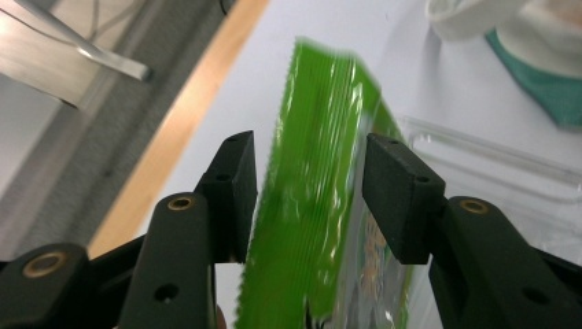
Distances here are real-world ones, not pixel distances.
The distance from point [439, 229] to point [62, 114] is 1632mm.
The distance from point [536, 85] to point [50, 50] is 2009mm.
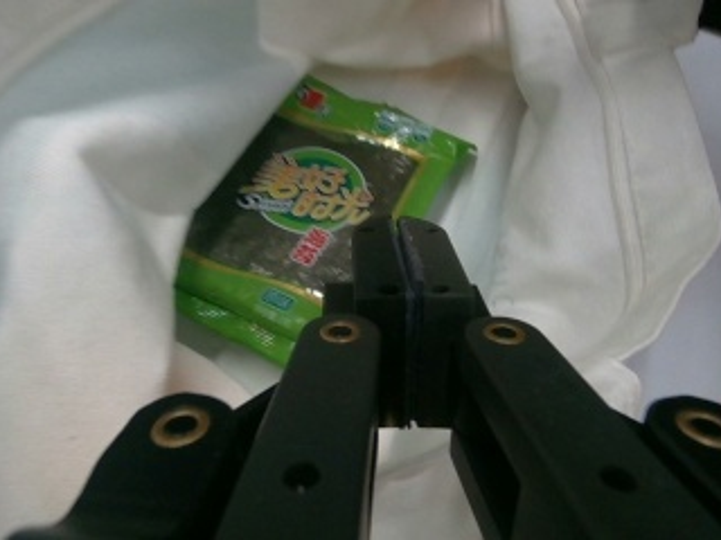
The distance from the packet at pixel [312, 212] to point [185, 340] is 76mm.
The distance from point [237, 95] to point [323, 397] is 180mm.
